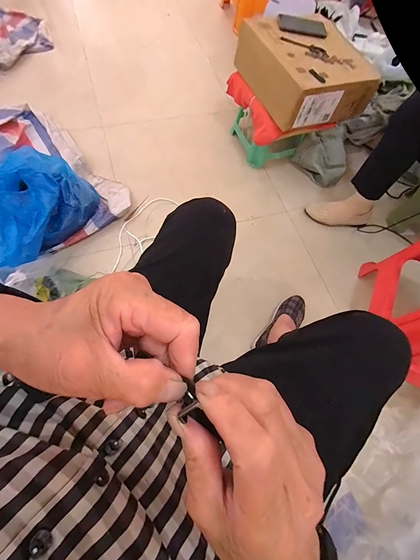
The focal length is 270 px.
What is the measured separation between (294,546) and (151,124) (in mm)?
1241

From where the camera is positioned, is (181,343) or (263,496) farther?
(181,343)

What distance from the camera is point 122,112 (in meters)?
1.444

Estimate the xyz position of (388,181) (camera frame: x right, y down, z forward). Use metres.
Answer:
(0.591, -0.327, 0.895)

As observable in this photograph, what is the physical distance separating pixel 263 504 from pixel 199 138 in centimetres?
117.4

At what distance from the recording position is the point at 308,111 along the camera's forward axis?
86.1 centimetres

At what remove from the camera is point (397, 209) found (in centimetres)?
109.8

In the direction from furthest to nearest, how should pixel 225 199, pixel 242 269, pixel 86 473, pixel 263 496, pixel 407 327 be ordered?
1. pixel 225 199
2. pixel 242 269
3. pixel 407 327
4. pixel 86 473
5. pixel 263 496

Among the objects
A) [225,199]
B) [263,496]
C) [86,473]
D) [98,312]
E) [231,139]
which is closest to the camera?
[263,496]

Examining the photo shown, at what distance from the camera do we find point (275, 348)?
445mm

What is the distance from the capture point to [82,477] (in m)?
0.169

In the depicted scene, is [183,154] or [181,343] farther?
[183,154]

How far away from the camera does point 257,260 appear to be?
0.908 m

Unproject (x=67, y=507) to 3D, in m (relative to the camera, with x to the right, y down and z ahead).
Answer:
(-0.084, 0.134, 0.159)

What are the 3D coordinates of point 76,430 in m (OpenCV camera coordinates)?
(-0.107, 0.121, 0.218)

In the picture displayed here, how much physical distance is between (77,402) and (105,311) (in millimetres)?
145

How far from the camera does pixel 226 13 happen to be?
5.708 feet

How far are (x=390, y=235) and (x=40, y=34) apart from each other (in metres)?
1.920

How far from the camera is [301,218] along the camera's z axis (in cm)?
102.9

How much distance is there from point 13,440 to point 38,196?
0.746 m

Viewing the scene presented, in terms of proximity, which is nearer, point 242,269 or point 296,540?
point 296,540

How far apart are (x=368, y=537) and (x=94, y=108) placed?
186.7 cm

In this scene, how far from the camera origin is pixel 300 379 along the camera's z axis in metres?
0.399
